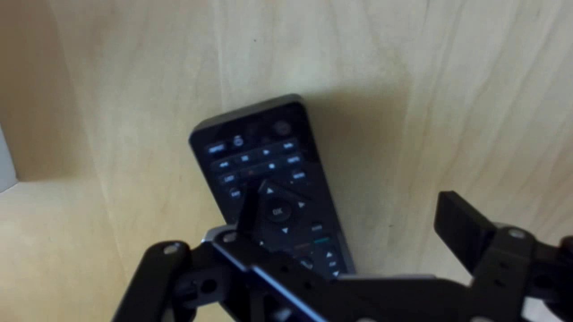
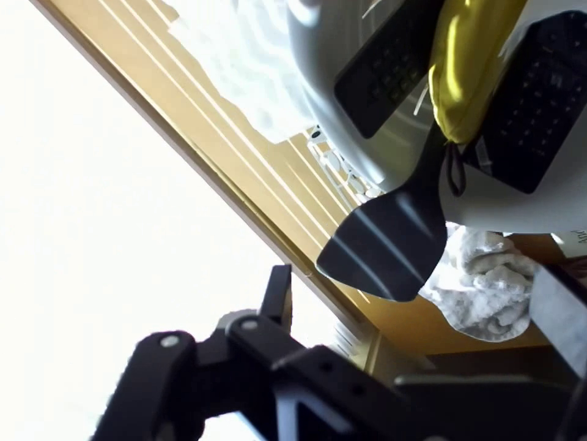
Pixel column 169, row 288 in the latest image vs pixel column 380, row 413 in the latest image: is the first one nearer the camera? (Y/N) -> N
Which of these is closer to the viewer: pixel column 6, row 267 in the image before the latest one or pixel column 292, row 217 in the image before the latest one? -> Pixel column 292, row 217 in the image before the latest one
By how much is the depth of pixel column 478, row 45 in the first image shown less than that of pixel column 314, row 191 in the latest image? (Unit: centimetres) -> 42.9 centimetres
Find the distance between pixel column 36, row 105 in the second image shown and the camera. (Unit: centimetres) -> ~53.0 centimetres
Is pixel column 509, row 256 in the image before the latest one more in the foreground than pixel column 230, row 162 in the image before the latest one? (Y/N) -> Y
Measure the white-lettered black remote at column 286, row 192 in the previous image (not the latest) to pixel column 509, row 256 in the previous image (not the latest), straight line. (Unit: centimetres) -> ~9.2 centimetres
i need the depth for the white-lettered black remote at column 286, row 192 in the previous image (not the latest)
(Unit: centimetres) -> ~16.0 centimetres
